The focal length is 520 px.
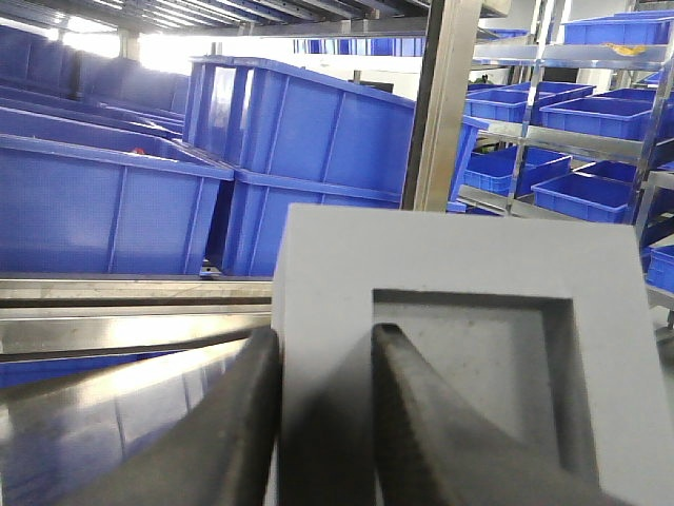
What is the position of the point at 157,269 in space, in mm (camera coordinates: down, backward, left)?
(54, -727, 232)

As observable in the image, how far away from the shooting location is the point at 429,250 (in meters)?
0.133

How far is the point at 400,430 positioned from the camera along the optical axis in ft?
0.293

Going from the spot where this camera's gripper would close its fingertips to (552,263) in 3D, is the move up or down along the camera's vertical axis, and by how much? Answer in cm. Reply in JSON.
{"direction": "up", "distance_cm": 2.1}

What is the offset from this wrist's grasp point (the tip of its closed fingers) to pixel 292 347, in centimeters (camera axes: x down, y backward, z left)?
(-0.4, 0.2, 0.8)

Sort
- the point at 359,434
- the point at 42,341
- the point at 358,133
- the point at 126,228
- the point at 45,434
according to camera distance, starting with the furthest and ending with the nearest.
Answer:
the point at 358,133 > the point at 126,228 > the point at 42,341 > the point at 45,434 > the point at 359,434

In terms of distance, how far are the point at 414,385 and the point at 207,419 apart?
3.5 cm

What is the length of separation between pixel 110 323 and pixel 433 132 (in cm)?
51.8

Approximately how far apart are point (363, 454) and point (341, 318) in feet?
0.097

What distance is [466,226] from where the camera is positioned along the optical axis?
137mm

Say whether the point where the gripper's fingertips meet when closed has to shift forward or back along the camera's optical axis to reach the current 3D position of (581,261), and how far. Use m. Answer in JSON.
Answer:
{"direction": "forward", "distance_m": 0.019}

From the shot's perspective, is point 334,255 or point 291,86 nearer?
point 334,255

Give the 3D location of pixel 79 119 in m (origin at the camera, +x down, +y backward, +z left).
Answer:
(-0.221, -1.047, 0.488)

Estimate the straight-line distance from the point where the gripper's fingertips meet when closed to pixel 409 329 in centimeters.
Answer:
2.6

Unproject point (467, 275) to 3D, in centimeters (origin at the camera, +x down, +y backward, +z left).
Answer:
(1.2, -13.3, -3.6)

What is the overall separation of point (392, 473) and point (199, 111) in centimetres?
91.1

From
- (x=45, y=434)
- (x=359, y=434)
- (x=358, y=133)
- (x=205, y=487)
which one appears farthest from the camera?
(x=358, y=133)

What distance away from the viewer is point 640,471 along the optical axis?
0.125 m

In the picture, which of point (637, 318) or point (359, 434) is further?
point (637, 318)

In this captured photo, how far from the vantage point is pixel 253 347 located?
10.4 cm

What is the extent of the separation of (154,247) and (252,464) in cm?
67.3

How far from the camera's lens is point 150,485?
0.202 ft

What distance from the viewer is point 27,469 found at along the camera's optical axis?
0.434 meters

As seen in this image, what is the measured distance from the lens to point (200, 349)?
657 millimetres

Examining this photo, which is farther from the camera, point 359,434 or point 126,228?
point 126,228

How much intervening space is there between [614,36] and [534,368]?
2438 mm

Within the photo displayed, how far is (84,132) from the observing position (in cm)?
92.9
